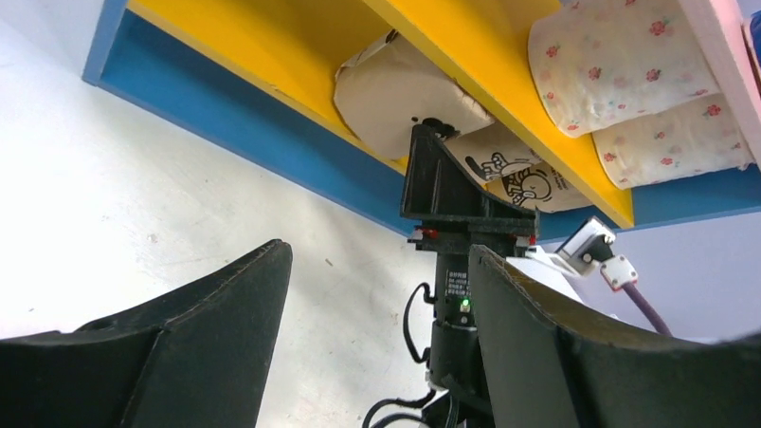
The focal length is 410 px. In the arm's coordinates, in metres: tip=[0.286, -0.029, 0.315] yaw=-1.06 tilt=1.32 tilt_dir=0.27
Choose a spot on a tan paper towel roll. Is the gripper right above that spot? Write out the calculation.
Tan paper towel roll: at (616, 57)
Spot straight below the gripper: (152, 306)
Gap right in the image ≈ 0.195 m
Gap up in the image ≈ 0.173 m
Image right, in the arm's axes = (cos(yaw), sin(yaw)) = (cos(-1.06), sin(-1.06)) = (0.489, -0.872)
Image up, in the arm's axes = (-sin(yaw), cos(yaw)) = (0.872, 0.489)
Move = gap right * image right + gap up * image up = 0.195 * (0.489, -0.872) + 0.173 * (0.872, 0.489) = (0.246, -0.085) m
Goal = tip + move = (0.286, -0.029) + (0.246, -0.085) = (0.532, -0.114) m
Length of the move = sqrt(0.246^2 + (-0.085)^2) = 0.260 m
Lined up (within 0.02 m)? 0.260 >= 0.02, so no
